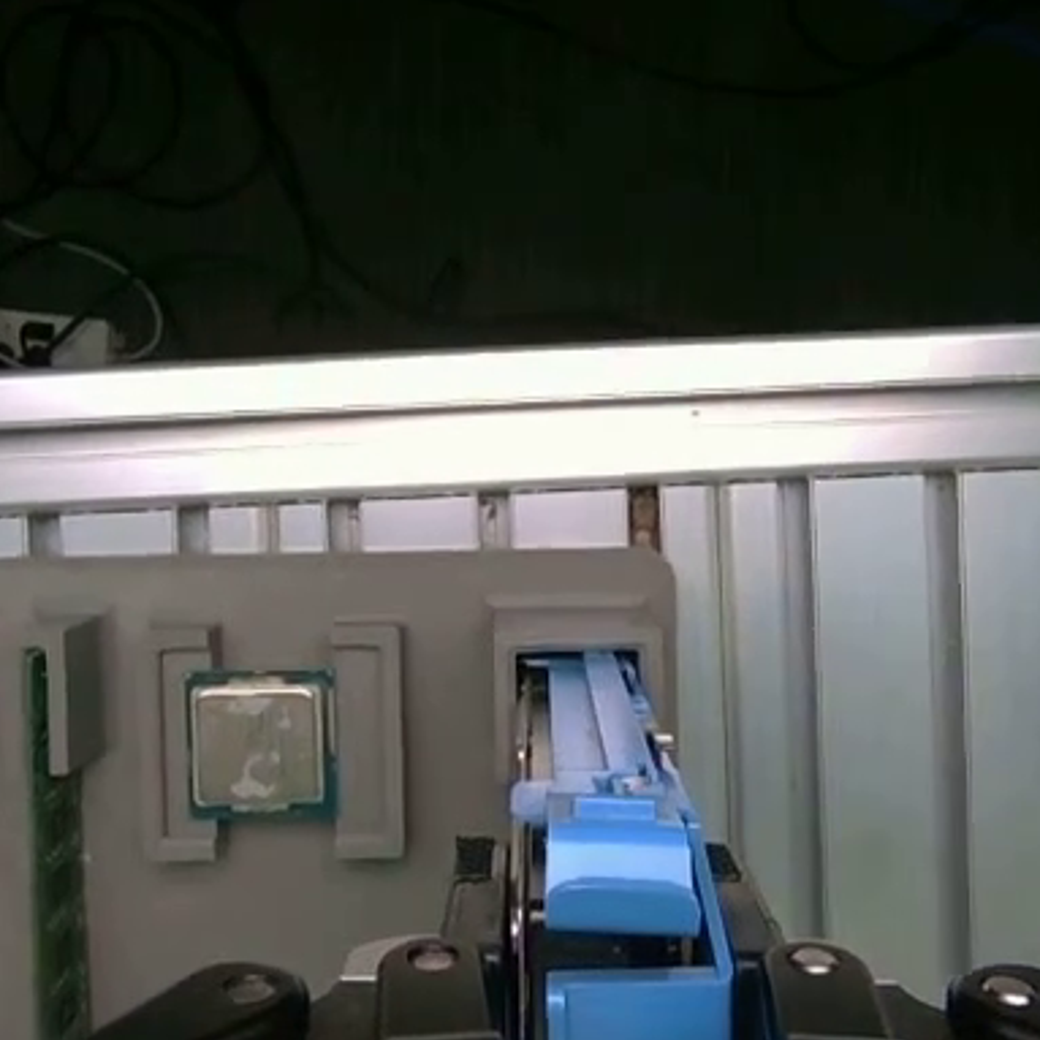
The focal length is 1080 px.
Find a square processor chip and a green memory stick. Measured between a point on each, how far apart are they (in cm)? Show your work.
Square processor chip: pixel (264, 745), depth ≈ 26.9 cm
Green memory stick: pixel (61, 862), depth ≈ 27.4 cm
Gap across the image ≈ 6.3 cm
Depth gap = 27.4 - 26.9 = 0.5 cm
Total distance = √(gap across the image² + depth gap²) = √(6.3² + 0.5²) = 6.3 cm
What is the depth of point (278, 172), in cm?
111.1
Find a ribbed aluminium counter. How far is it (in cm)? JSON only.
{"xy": [1025, 696], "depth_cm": 29.2}
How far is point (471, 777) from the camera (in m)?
0.28
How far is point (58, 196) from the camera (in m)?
1.11
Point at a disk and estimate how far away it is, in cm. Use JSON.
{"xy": [604, 756], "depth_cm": 16.9}
